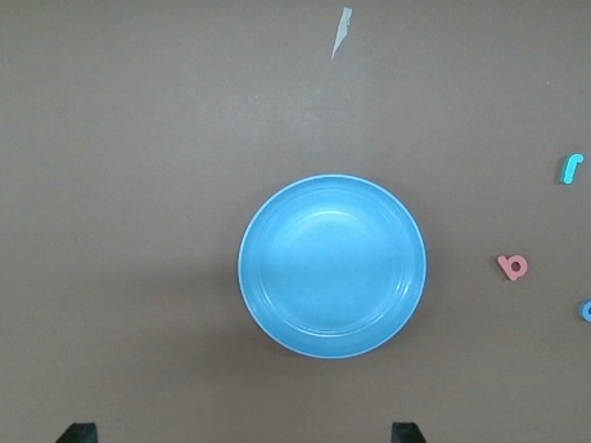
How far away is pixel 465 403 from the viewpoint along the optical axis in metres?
0.569

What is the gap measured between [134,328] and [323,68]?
0.352 m

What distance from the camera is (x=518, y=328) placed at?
1.847 ft

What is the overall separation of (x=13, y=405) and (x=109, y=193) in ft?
0.902

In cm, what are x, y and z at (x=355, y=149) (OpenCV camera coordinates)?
(6.4, -7.7, 54.1)

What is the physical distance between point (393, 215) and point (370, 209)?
0.025 metres

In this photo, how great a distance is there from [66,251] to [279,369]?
0.273 metres

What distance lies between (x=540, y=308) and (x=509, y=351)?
59 millimetres

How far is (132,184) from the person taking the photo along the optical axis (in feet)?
1.762

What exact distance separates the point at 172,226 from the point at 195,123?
11.4 centimetres

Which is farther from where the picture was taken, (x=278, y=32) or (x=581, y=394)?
(x=581, y=394)

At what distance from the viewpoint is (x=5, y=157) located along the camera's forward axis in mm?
531

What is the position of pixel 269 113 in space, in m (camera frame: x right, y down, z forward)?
(-0.028, -0.114, 0.535)

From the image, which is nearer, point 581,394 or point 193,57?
point 193,57

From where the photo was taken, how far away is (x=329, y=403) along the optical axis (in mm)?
564

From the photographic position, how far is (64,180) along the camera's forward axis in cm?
53.5

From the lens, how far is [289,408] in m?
0.563

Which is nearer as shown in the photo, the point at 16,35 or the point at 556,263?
the point at 16,35

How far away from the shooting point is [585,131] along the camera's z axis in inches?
21.53

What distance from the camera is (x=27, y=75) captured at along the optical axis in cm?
52.4

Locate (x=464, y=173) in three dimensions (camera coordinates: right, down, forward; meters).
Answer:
(0.182, -0.051, 0.547)
